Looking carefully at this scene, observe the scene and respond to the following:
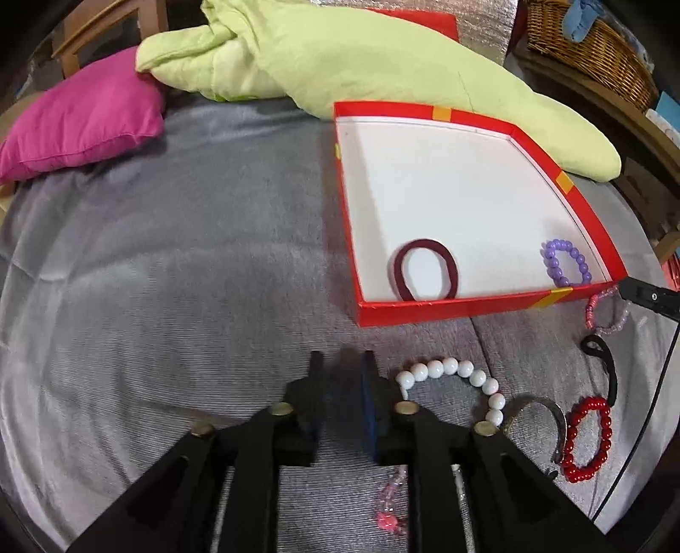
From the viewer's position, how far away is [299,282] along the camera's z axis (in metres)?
0.157

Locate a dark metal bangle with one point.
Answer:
(539, 421)

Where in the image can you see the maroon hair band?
[425,272]

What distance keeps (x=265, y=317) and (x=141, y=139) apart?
31.9cm

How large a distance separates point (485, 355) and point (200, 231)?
21.7cm

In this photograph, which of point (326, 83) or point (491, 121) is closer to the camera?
point (326, 83)

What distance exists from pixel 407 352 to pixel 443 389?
0.029 m

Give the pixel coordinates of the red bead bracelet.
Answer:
(588, 438)

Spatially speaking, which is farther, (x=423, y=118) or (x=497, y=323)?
(x=423, y=118)

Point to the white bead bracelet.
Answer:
[450, 369]

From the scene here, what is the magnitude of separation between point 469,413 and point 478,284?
8.4 cm

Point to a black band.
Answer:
(611, 374)

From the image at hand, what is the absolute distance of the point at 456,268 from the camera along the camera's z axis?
0.161 metres

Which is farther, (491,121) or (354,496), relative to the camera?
(491,121)

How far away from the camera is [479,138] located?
0.263 m

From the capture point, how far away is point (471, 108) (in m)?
0.251

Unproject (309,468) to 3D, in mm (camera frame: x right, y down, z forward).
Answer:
(-14, 82, 102)

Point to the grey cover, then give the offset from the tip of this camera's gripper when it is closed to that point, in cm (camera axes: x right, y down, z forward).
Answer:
(170, 276), offset (-11.9, -4.6, 2.5)

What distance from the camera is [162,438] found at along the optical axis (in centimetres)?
10.1

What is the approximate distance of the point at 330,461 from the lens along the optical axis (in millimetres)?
104

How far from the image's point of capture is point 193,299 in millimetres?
147

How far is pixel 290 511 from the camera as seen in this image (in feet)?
0.291

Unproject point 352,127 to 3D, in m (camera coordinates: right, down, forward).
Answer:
(0.014, -0.192, 0.261)
